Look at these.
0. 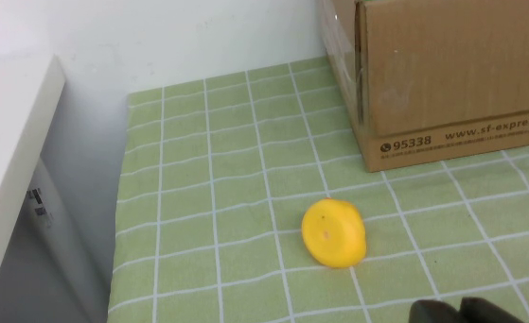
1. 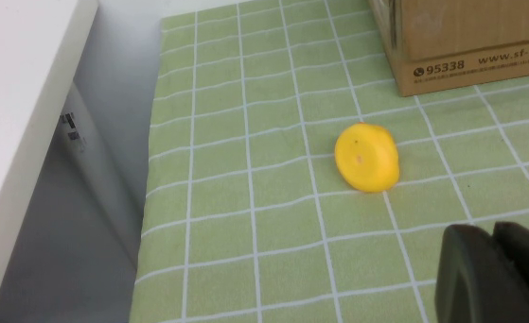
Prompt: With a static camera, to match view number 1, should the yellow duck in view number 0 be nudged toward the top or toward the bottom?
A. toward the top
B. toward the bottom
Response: A

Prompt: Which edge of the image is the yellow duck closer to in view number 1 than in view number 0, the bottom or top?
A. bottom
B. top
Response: B

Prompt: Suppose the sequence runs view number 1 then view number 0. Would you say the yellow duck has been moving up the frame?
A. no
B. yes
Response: A

